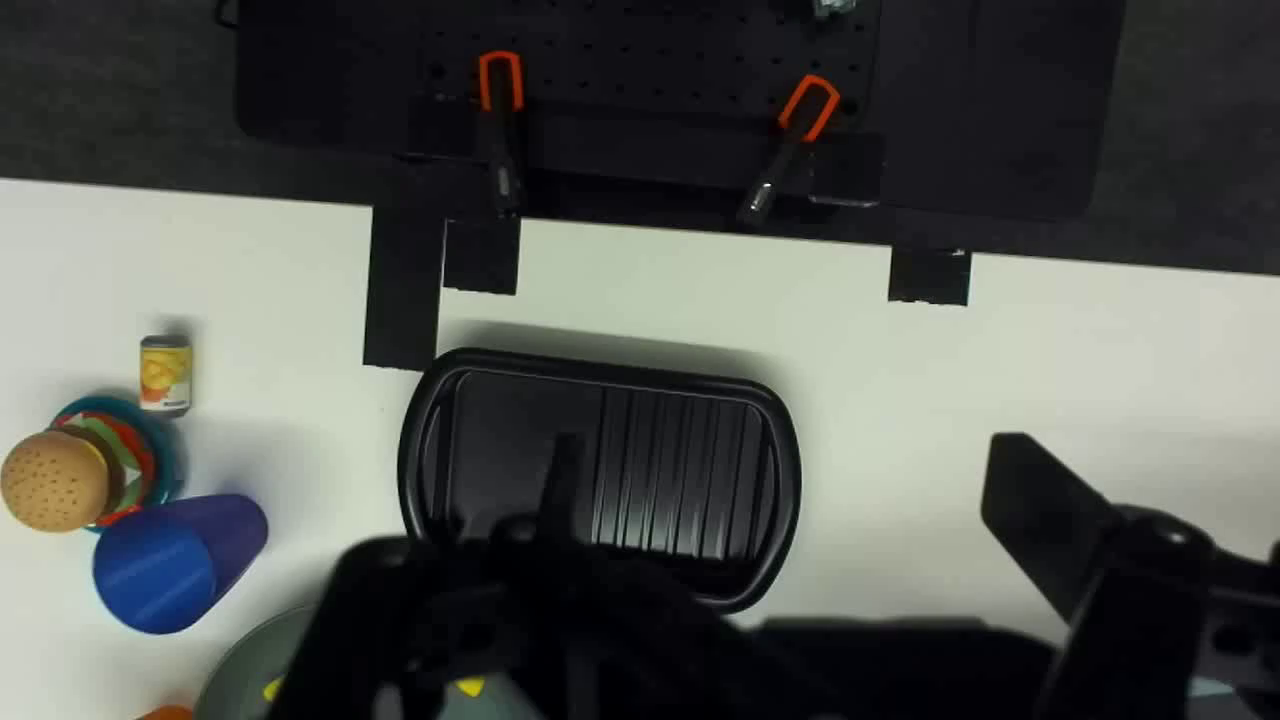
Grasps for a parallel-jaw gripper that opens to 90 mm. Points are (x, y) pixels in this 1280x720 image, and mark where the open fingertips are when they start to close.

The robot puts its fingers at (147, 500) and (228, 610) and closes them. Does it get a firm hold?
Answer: Yes

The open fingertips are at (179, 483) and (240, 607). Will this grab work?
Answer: Yes

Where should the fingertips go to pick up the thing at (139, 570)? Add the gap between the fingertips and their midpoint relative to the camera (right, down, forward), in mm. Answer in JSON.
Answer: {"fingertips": [[151, 496], [220, 616]], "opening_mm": 90, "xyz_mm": [-298, 127, 478]}

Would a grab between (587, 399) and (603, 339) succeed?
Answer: Yes

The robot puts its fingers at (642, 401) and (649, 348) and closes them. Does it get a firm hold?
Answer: Yes

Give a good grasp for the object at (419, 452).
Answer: [[615, 398], [625, 347]]

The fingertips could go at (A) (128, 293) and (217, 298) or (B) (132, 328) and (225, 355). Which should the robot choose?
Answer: B

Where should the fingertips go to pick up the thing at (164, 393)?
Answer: [[130, 363], [225, 370]]

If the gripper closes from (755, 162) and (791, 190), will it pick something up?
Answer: Yes

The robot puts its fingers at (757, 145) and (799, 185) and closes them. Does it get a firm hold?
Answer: Yes

